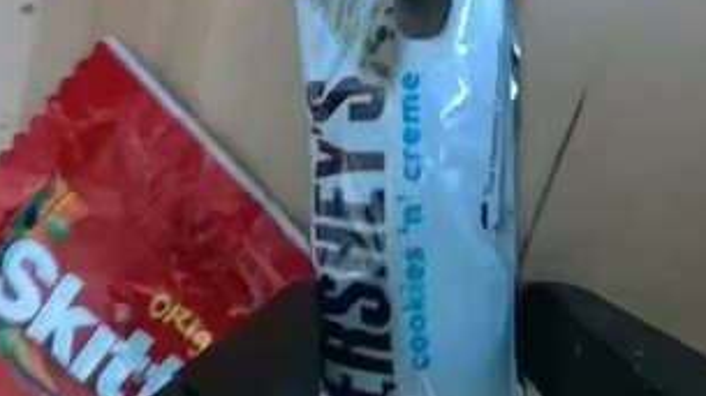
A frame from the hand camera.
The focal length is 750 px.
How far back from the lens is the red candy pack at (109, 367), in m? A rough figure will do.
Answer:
0.12 m
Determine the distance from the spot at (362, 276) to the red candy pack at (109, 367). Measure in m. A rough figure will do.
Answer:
0.04 m
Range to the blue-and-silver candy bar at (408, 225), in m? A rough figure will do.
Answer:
0.10 m
